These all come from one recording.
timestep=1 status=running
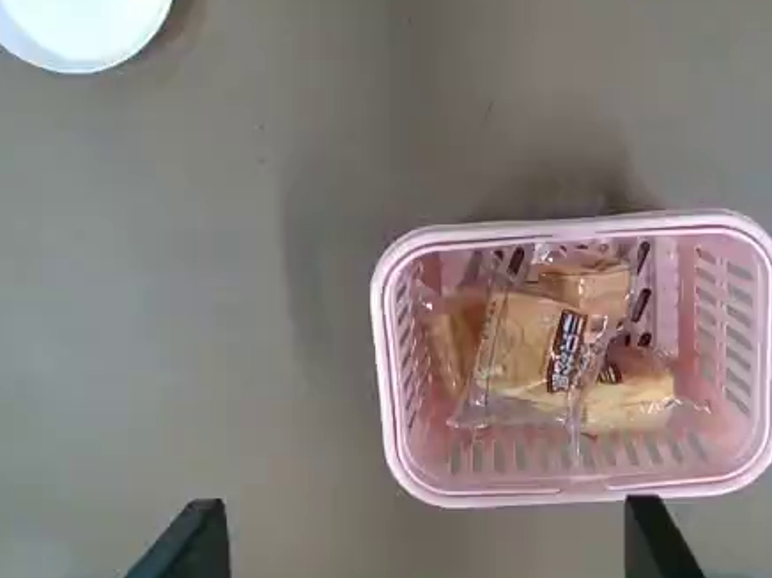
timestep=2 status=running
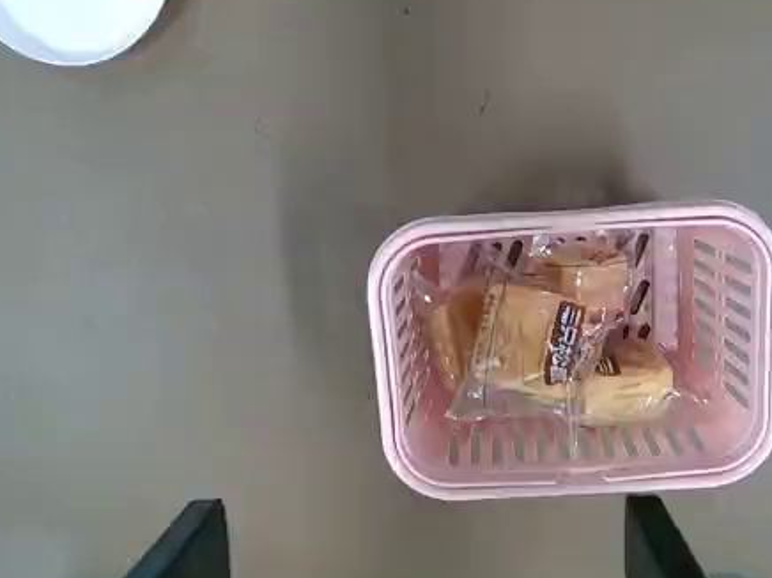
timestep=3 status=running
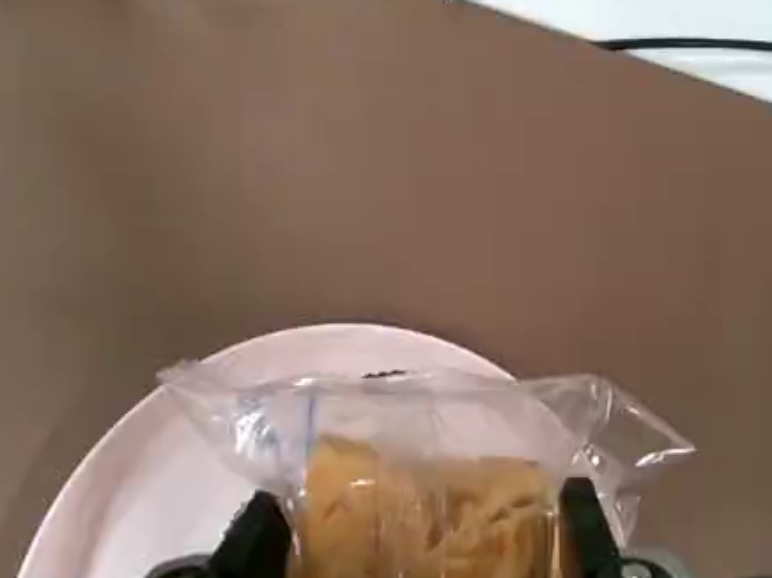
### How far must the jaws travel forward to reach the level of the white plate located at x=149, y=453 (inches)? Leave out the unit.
2.4

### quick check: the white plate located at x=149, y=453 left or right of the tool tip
left

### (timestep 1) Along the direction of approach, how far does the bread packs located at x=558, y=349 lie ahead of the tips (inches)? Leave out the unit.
12.4

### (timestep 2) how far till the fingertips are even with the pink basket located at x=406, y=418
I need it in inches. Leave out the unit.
12.8

